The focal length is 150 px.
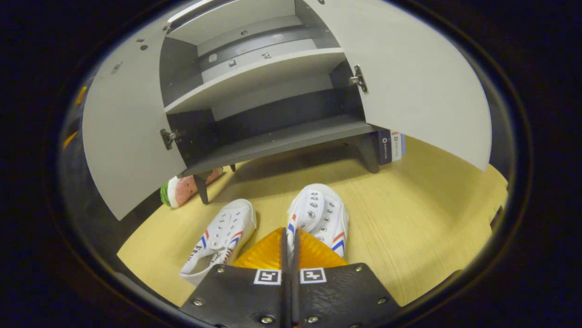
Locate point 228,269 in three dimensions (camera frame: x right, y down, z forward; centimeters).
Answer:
(-3.5, 6.8, 5.9)

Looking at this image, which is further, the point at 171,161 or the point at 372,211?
the point at 171,161

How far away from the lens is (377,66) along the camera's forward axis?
149mm

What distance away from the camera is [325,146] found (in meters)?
0.551

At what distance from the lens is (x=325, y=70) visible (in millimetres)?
360

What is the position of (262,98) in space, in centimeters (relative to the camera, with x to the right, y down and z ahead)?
(-9.9, -26.3, 47.8)

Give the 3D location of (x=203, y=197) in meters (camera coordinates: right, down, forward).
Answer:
(-0.238, 0.103, 0.349)

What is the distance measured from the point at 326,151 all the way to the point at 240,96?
1.227 ft

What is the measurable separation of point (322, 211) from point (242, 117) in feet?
1.592

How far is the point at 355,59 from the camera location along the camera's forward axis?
0.636 ft

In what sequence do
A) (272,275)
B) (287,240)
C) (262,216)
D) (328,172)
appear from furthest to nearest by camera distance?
(328,172), (262,216), (287,240), (272,275)

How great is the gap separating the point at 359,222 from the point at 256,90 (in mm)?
509

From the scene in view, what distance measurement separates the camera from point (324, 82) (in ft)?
1.459

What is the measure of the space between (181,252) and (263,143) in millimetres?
335

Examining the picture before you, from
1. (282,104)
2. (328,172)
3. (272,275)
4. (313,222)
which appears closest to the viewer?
(272,275)

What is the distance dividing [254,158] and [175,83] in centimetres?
42.4

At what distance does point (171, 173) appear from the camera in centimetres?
26.7

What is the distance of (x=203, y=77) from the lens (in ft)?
1.550

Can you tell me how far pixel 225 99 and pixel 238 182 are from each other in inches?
12.52

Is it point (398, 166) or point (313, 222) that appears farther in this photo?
point (398, 166)

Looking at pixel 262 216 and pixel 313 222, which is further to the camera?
pixel 262 216

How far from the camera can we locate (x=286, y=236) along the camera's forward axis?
0.409ft

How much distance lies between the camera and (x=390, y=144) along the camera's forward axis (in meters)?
0.307
